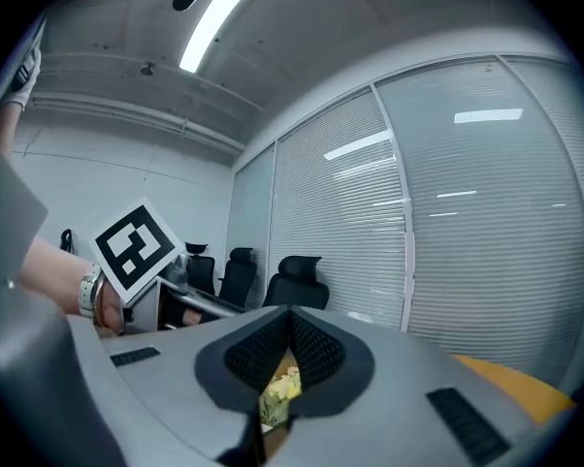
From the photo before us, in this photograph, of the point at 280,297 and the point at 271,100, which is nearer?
the point at 280,297

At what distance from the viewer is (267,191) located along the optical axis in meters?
1.459

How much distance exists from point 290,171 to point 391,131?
0.842 m

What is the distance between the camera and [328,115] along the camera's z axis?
101.6cm

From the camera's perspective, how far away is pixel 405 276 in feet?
1.894

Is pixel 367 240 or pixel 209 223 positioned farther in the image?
pixel 209 223

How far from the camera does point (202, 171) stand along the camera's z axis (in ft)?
6.576

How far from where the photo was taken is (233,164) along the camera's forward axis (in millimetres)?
2297

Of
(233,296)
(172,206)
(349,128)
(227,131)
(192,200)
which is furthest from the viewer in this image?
(227,131)

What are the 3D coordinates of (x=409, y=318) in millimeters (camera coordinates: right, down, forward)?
(559, 402, 521)

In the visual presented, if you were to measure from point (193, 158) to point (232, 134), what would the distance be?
81.5 cm

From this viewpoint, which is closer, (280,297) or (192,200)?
(280,297)

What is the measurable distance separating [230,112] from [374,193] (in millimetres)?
2473

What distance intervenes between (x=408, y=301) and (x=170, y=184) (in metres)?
2.745

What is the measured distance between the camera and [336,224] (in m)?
0.885

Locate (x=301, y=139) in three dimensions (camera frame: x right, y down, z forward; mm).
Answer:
(84, -871, 1208)

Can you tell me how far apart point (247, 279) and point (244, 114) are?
100.07 inches

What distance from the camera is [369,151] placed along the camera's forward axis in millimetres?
765

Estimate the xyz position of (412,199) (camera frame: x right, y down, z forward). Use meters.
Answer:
(0.592, -0.170, 0.587)

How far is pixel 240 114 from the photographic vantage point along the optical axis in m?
1.935

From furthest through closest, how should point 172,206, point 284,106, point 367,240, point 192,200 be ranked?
point 192,200 > point 172,206 > point 284,106 > point 367,240

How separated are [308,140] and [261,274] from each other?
51.28 inches

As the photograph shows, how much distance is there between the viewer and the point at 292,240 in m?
1.129
